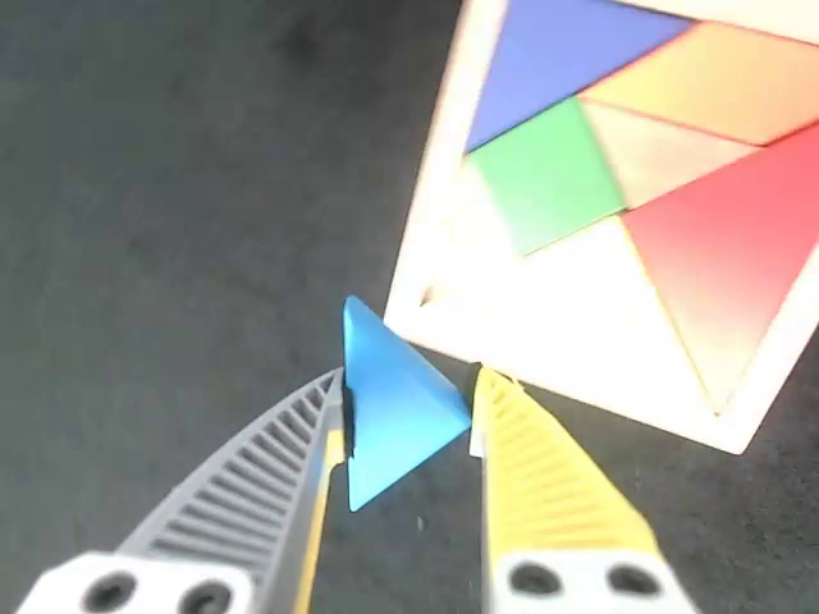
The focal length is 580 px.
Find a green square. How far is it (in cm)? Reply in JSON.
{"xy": [550, 173], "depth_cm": 17.3}
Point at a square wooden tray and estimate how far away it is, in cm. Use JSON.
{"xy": [435, 206], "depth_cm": 18.8}
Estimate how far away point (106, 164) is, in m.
0.225
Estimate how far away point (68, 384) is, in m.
0.266
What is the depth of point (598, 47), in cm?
15.8
